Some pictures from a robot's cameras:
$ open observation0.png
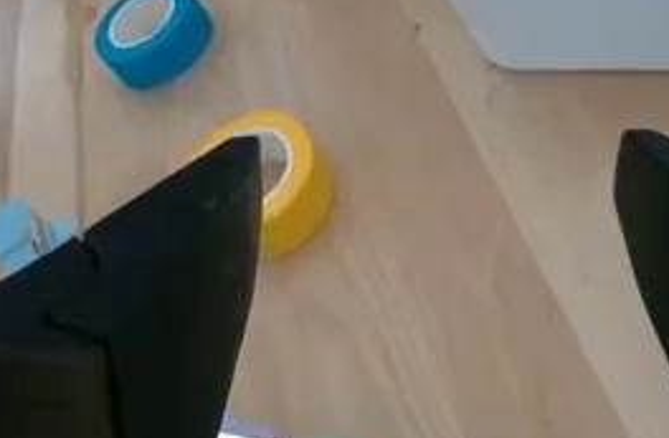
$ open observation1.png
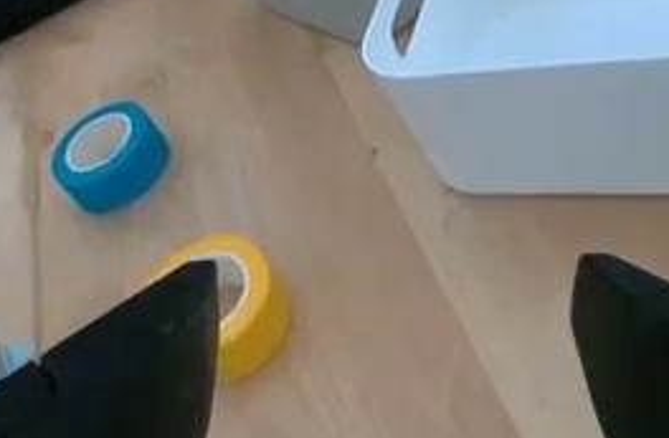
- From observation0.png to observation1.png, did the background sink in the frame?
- yes
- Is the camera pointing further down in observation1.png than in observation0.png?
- no
